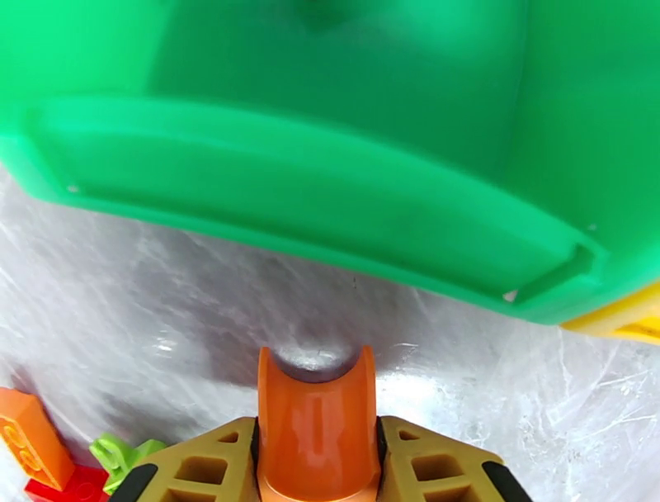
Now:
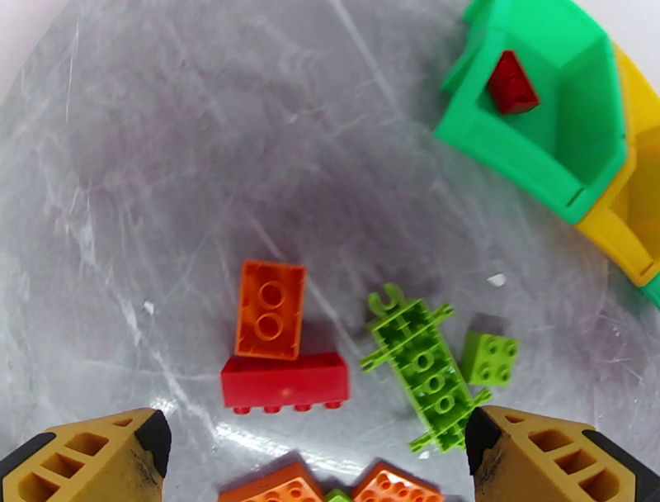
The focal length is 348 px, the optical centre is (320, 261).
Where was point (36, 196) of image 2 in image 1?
out of view
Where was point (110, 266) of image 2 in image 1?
out of view
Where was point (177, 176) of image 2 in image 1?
out of view
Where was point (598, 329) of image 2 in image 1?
[590, 403]
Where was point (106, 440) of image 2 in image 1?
on the gripper
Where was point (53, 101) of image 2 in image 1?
out of view
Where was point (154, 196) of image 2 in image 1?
out of view
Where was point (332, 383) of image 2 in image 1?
out of view
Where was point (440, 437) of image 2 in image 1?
out of view
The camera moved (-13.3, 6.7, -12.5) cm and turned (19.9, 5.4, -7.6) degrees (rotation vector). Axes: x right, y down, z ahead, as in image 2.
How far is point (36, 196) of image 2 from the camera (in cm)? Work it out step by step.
Same point in image 1: out of view, so can't triangulate
Depth by eye: about 17.6 cm
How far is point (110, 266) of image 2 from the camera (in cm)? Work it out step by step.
Same point in image 1: out of view, so can't triangulate
Depth by eye: about 18.2 cm
